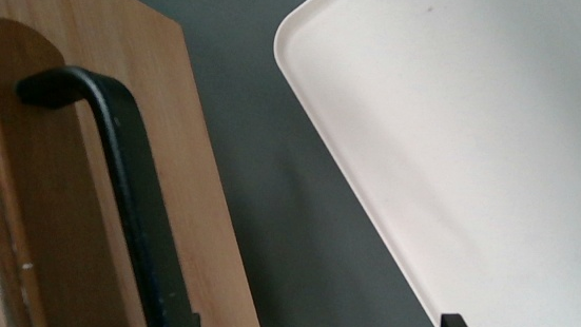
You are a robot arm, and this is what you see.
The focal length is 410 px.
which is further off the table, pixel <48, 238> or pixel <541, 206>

pixel <48, 238>

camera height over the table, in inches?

14.0 inches

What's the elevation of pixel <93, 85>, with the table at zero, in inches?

10.4 inches

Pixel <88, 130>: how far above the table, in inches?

9.3 inches

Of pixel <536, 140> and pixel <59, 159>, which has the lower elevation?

pixel <536, 140>

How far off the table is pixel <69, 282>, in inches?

10.2 inches

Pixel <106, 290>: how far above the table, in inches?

9.7 inches

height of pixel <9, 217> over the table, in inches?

10.7 inches

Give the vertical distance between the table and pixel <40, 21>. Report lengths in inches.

9.5 inches

